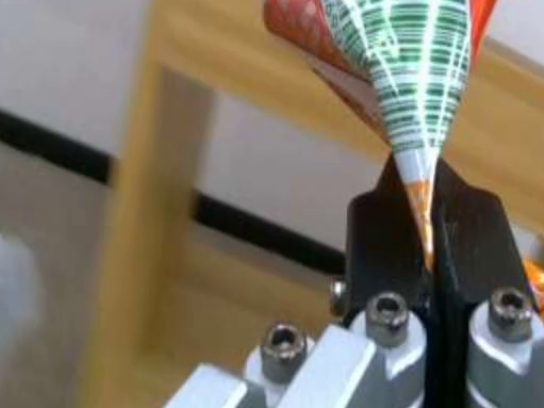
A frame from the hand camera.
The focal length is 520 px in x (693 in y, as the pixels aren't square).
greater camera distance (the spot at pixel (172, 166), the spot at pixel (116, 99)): The spot at pixel (116, 99).
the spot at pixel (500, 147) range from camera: 36 cm.
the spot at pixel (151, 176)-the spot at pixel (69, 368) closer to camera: The spot at pixel (151, 176).
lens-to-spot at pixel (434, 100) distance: 11 cm.
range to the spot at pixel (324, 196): 100 cm.
